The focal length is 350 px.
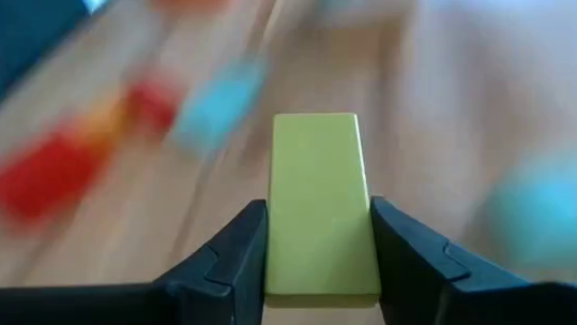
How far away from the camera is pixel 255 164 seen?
0.195m

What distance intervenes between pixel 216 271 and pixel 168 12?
0.363m

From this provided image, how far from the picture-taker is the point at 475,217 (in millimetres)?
150

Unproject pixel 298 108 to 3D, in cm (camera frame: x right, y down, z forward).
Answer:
(0.6, -3.4, 21.9)

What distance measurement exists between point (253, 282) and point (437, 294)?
38mm

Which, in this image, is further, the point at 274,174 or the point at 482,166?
the point at 482,166

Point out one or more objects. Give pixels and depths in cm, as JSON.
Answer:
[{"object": "yellow-green block", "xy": [319, 207], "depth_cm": 9.7}]

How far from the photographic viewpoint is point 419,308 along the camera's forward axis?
0.070 metres

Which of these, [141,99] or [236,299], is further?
[141,99]

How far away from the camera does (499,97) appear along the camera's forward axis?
0.192 metres

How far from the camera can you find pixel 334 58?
0.247 meters

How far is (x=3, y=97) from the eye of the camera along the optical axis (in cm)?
30.9

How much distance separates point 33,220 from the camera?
0.197 metres

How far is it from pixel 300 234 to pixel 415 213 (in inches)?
3.29

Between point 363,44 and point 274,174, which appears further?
point 363,44

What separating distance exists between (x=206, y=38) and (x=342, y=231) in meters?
0.264

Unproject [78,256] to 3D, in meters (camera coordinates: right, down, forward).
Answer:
(-0.106, 0.048, 0.177)

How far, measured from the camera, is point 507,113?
18.4 centimetres
